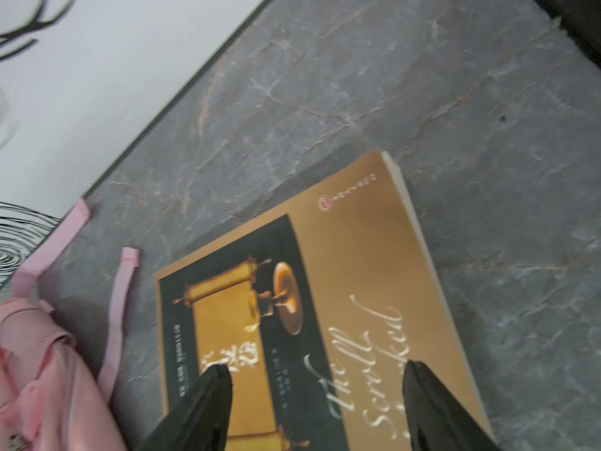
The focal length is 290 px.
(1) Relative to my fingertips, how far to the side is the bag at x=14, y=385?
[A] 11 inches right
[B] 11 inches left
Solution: B
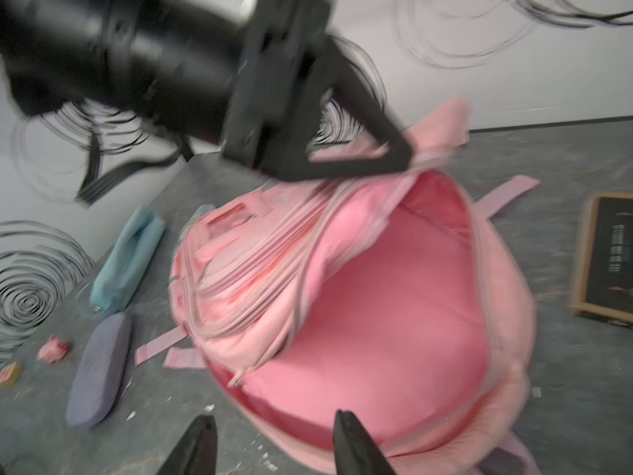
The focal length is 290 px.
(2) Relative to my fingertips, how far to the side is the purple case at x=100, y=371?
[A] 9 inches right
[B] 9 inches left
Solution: B
